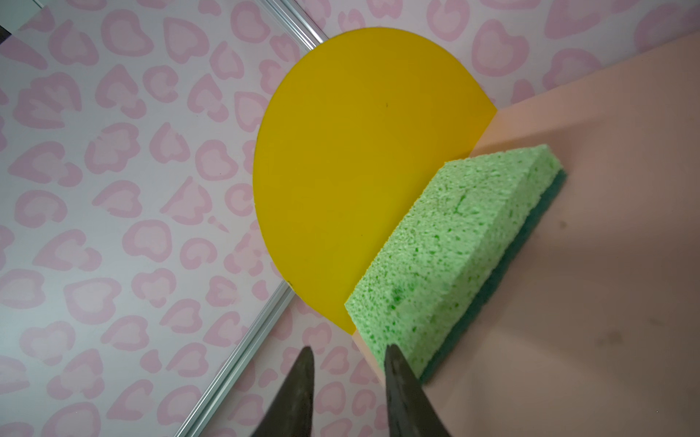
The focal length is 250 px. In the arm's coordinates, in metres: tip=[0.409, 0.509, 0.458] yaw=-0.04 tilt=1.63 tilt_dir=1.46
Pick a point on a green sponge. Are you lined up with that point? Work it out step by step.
Green sponge: pixel (453, 244)
Spot straight below the gripper: (414, 407)
Gap right in the picture ≈ 0.056 m
Gap up in the picture ≈ 0.032 m
Picture right, in the arm's axes = (cos(yaw), sin(yaw)) = (cos(-0.04), sin(-0.04)) = (0.999, -0.040)
Picture up, in the arm's axes = (-sin(yaw), cos(yaw)) = (0.040, 0.999)
Move = gap right × picture right + gap up × picture up = 0.056 × (0.999, -0.040) + 0.032 × (0.040, 0.999) = (0.057, 0.030) m
New position = tip + move = (0.409, 0.509) + (0.057, 0.030) = (0.466, 0.539) m
Length of the move = √(0.057² + 0.030²) = 0.064 m
Lined up (within 0.02 m)? 0.064 ≥ 0.02, so no
